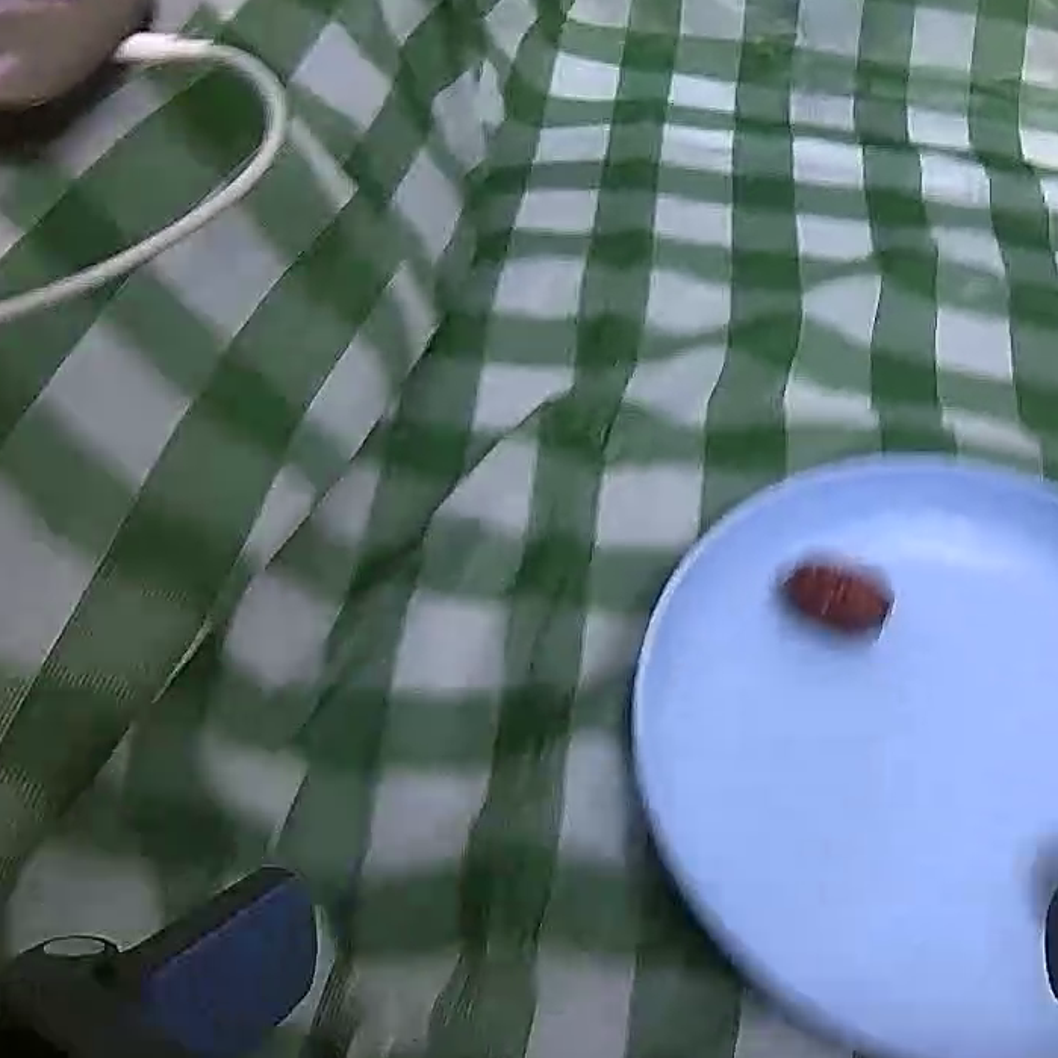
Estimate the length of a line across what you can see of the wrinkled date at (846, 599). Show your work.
Physical span: about 3.3 cm
Endpoints: (781, 578), (888, 613)
Span in the image = sqrt((888 - 781)^2 + (613 - 578)^2) = 113 px
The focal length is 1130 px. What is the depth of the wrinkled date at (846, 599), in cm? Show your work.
Depth = focal length * physical span / span in the image = 1130 * 3.3 / 113 = 33.0 cm
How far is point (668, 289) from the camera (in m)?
0.427
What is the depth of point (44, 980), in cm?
8.2
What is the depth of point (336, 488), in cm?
34.1
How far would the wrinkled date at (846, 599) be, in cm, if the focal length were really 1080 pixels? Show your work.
Depth = focal length * physical span / span in the image = 1080 * 3.3 / 113 = 31.5 cm
